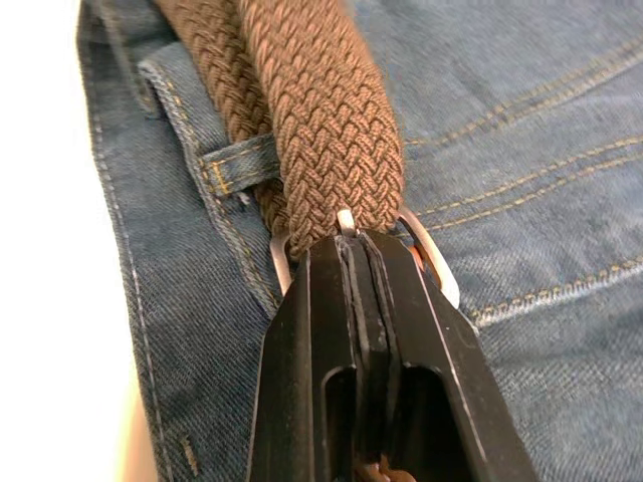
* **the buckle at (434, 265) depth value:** 0.093 m
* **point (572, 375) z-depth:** 0.094 m
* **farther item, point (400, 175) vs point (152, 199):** Point (152, 199)
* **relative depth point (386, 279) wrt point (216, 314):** -0.033 m
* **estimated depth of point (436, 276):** 0.093 m
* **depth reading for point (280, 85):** 0.096 m
